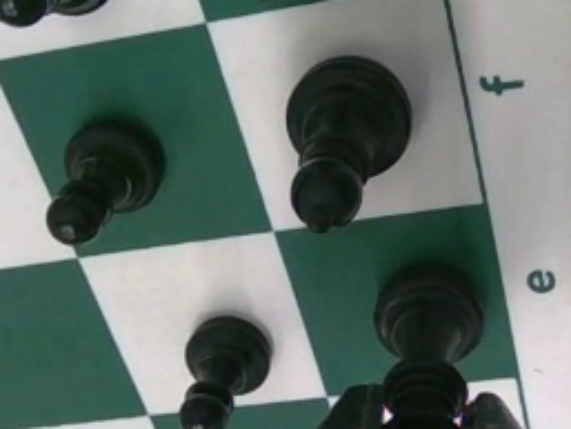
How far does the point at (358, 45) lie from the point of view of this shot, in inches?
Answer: I'd say 6.0 inches.
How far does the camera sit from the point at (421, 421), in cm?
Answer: Approximately 13.7 centimetres.
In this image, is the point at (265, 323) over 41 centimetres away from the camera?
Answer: no
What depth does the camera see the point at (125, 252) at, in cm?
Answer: Maybe 17.9 centimetres.
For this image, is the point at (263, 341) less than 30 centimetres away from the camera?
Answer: yes
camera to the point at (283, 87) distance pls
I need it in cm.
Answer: Depth: 15.8 centimetres.
